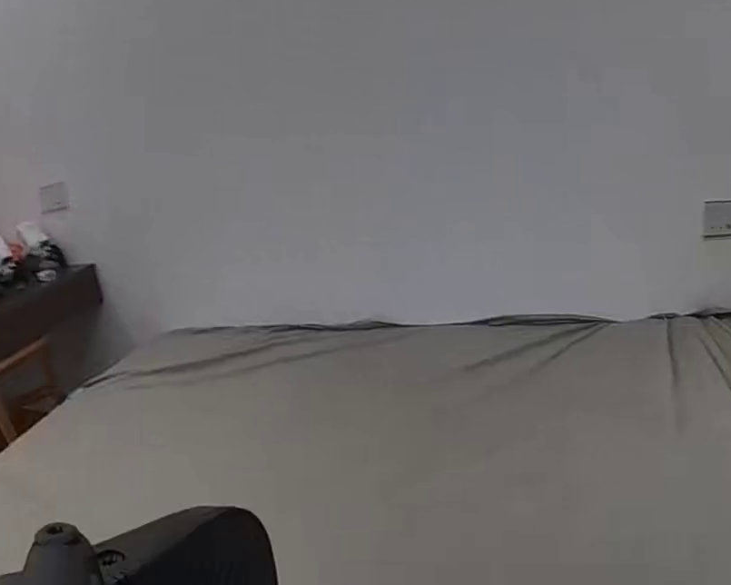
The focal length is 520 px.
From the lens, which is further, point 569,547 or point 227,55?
point 227,55

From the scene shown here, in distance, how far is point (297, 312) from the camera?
4.992 feet

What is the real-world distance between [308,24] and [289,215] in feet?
1.66

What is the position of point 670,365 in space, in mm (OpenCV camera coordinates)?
(614, 160, 919)

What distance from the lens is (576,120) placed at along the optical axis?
3.583 feet

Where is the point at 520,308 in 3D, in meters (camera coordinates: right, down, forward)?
(0.399, 0.043, 1.296)

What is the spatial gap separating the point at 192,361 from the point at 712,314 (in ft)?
4.56

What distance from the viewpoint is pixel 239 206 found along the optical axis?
4.832ft

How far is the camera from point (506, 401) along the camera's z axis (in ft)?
3.10

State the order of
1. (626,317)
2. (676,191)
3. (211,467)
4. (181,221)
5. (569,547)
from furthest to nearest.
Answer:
(181,221), (626,317), (676,191), (211,467), (569,547)

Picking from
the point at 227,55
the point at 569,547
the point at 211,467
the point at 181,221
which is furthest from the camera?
the point at 181,221

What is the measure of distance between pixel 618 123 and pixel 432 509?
936mm

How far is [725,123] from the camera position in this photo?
959 millimetres

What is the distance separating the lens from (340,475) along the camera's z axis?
836mm

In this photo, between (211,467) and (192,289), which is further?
(192,289)

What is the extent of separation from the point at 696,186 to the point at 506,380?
0.67m

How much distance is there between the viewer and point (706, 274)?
109.6 centimetres

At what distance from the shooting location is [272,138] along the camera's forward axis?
1.37 metres

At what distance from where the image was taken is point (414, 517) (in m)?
0.70

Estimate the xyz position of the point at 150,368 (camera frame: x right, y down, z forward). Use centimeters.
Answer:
(-61.8, 20.6, 141.2)

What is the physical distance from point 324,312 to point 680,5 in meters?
1.23

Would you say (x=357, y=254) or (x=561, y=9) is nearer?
(x=561, y=9)

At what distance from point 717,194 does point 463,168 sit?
641 millimetres
